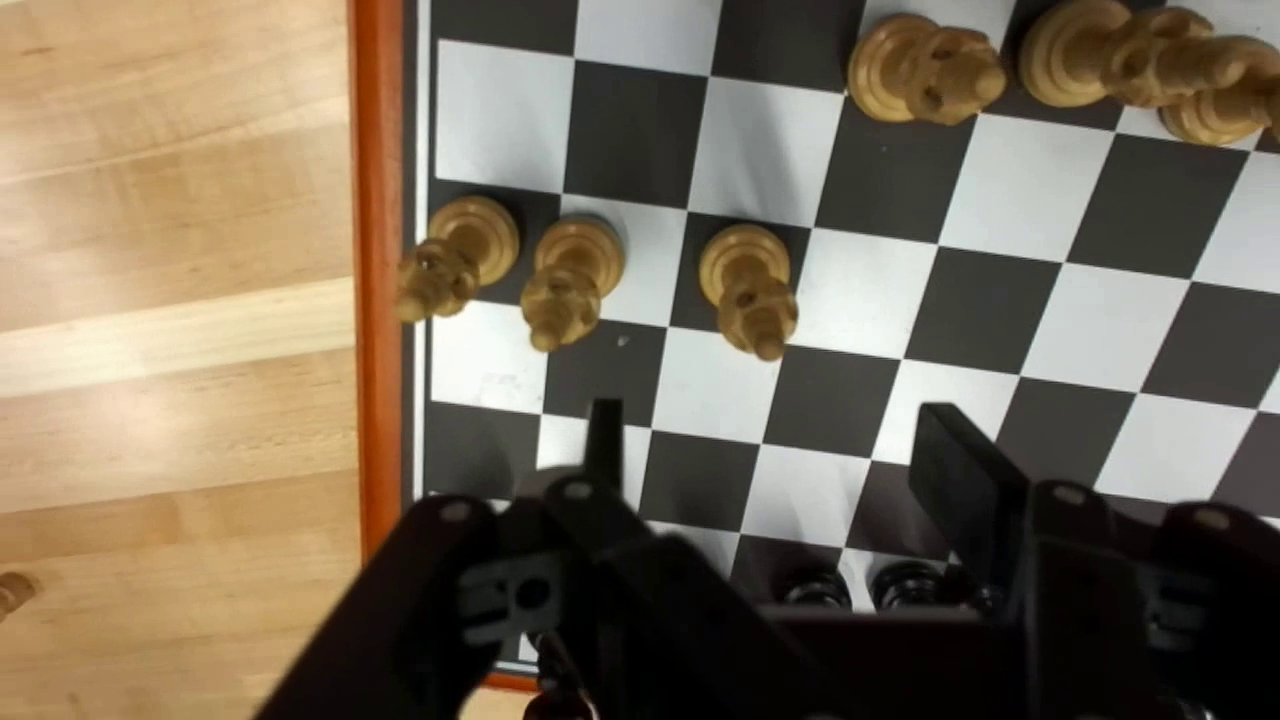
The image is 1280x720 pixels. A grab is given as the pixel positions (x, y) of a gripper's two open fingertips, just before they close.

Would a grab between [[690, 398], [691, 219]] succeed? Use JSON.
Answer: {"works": false, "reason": "slips"}

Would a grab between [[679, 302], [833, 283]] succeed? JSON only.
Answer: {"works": true}

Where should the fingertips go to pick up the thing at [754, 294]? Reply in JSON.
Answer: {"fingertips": [[729, 194], [778, 392]]}

